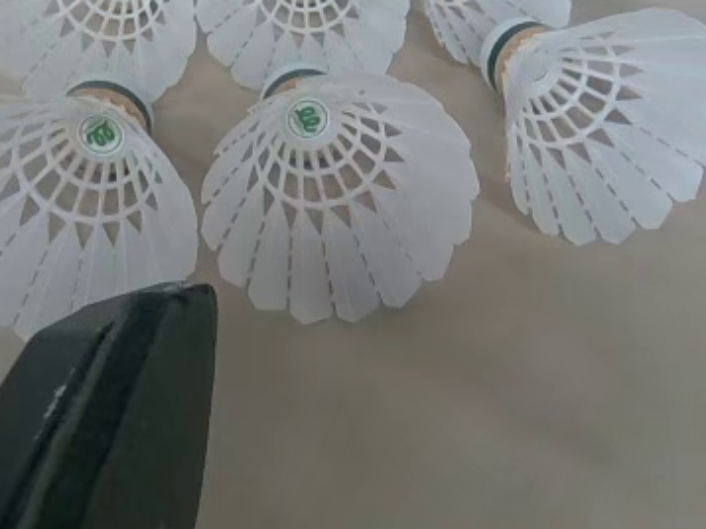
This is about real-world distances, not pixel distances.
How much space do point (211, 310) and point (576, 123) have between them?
0.439 feet

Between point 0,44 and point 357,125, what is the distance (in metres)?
0.114

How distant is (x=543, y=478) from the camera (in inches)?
5.96

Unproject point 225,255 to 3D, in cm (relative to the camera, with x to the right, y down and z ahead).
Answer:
(-3.0, -0.2, 18.6)

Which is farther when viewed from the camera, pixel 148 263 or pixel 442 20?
pixel 442 20

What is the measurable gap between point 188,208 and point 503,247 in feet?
0.259

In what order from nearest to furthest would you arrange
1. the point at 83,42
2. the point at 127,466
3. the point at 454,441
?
the point at 127,466 < the point at 454,441 < the point at 83,42

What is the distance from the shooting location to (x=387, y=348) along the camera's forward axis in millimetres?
175

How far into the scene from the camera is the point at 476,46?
25.3 centimetres

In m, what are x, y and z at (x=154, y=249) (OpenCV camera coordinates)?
(-0.046, -0.004, 0.183)

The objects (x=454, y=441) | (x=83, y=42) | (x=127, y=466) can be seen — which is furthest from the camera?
(x=83, y=42)

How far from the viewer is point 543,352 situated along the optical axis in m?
0.172

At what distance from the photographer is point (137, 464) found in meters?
0.070

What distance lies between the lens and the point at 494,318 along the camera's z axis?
7.09 inches

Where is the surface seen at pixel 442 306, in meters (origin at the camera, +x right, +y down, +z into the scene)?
(0.021, 0.010, 0.183)

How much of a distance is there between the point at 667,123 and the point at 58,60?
0.175 metres

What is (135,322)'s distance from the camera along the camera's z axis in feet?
0.249

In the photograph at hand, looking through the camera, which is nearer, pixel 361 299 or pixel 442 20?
pixel 361 299

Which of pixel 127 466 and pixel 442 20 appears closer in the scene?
pixel 127 466

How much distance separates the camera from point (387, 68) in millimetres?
238

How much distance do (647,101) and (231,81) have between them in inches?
5.24

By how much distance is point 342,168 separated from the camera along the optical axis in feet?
0.614
